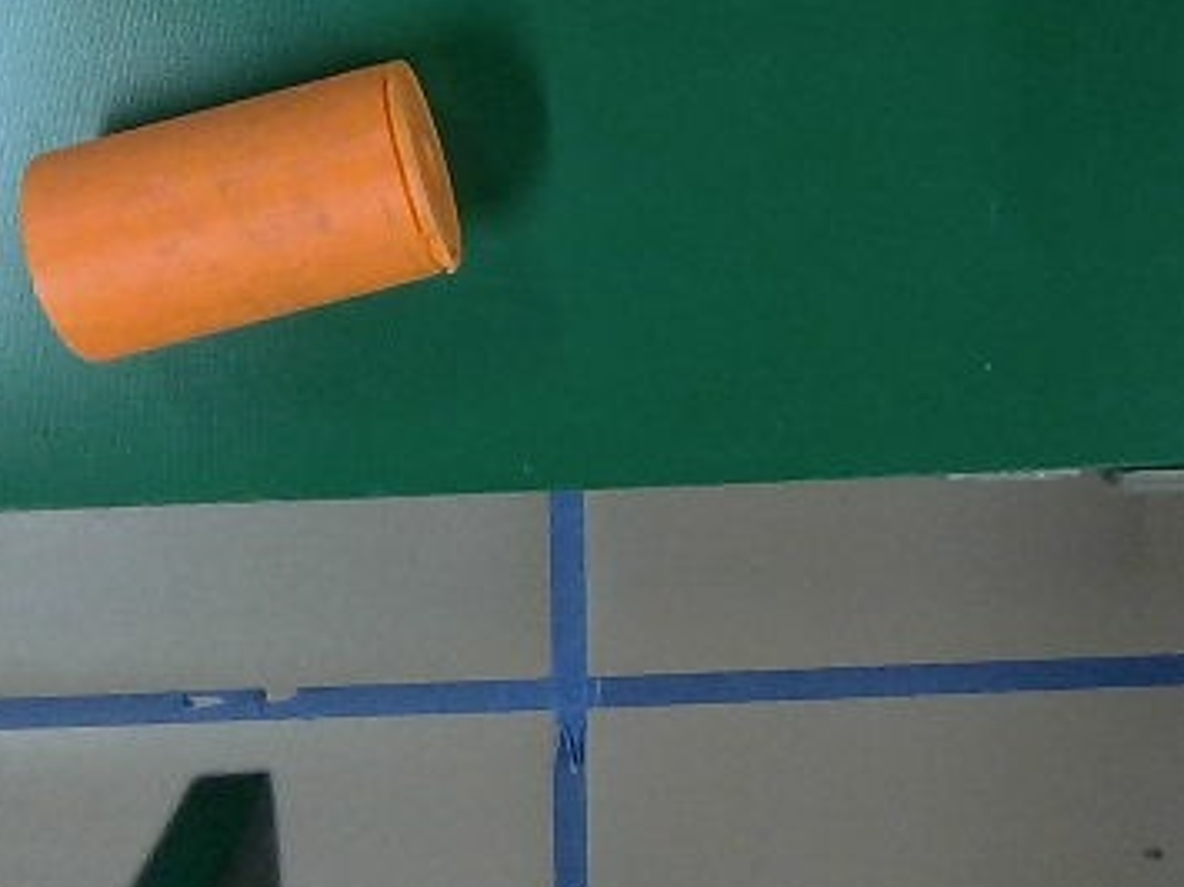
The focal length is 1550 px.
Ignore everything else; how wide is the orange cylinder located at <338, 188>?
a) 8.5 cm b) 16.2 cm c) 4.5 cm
c)
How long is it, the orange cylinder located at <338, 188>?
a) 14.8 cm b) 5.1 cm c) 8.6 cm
c)
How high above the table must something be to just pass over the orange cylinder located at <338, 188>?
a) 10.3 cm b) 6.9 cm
a)
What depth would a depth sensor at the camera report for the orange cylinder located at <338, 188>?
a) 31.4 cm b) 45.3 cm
a)
